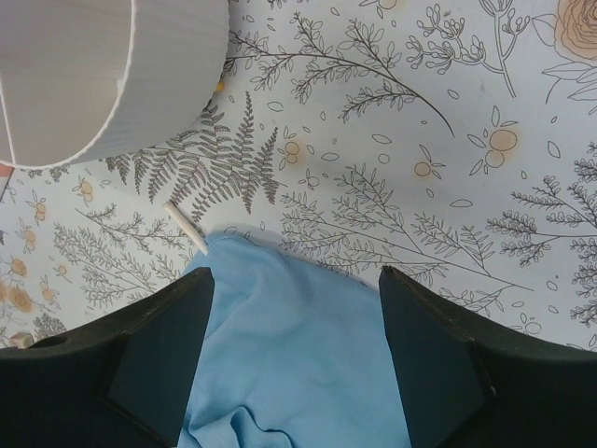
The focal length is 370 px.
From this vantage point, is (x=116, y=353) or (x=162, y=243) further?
(x=162, y=243)

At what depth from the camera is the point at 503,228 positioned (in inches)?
8.03

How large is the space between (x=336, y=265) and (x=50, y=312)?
29.7 centimetres

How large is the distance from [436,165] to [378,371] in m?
0.139

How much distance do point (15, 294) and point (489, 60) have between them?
1.475ft

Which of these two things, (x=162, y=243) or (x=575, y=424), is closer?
(x=575, y=424)

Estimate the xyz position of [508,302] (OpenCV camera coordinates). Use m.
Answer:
(0.125, 0.044, 0.216)

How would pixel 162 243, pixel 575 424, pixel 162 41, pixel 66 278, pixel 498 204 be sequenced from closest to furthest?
pixel 575 424
pixel 162 41
pixel 498 204
pixel 162 243
pixel 66 278

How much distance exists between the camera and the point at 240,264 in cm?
24.7

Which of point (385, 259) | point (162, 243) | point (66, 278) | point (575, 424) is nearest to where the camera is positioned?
point (575, 424)

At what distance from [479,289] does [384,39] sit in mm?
153

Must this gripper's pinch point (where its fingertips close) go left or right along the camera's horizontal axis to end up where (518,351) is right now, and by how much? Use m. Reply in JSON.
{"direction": "right", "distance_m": 0.041}

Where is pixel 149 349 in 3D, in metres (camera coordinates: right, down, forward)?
(-0.036, 0.029, 0.088)

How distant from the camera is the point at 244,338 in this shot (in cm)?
26.1

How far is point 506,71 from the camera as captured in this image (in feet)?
0.590

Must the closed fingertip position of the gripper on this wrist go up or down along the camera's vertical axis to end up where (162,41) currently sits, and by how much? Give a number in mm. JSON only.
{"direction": "up", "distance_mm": 94}

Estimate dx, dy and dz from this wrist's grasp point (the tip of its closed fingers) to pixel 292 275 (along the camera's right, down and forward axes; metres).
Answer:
(-0.003, 0.011, 0.086)

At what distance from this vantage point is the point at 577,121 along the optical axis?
17.7cm

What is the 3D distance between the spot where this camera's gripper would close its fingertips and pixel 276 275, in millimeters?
91

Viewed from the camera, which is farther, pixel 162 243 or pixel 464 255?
pixel 162 243

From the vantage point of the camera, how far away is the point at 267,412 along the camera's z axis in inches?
10.96

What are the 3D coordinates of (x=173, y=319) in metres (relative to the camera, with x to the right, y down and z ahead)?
(-0.036, 0.026, 0.104)

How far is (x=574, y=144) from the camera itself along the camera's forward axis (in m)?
0.181

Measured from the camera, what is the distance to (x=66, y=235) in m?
0.315

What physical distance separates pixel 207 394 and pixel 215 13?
10.39 inches

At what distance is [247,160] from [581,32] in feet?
0.605

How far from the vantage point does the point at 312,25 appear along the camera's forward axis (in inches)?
7.92
